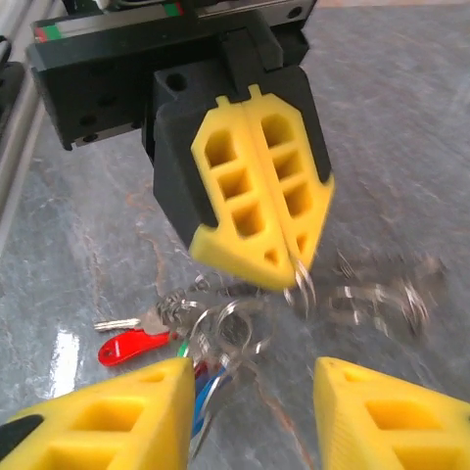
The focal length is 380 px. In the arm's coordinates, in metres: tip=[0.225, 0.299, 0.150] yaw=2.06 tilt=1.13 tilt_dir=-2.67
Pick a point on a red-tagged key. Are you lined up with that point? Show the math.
Red-tagged key: at (129, 343)
Going straight down, the gripper lands at: (244, 462)
Offset right in the picture ≈ -0.070 m
Offset up in the picture ≈ 0.061 m
Picture right, in the arm's axes = (cos(yaw), sin(yaw)) = (cos(2.06), sin(2.06)) = (-0.470, 0.883)
Picture up, in the arm's axes = (-sin(yaw), cos(yaw)) = (-0.883, -0.470)
Move = offset right × picture right + offset up × picture up = -0.070 × (-0.470, 0.883) + 0.061 × (-0.883, -0.470) = (-0.021, -0.090) m
Target = tip + move = (0.225, 0.299) + (-0.021, -0.090) = (0.204, 0.209) m
Length of the move = √((-0.021)² + (-0.090)²) = 0.092 m
Lined up (within 0.02 m)? 0.092 ≥ 0.02, so no
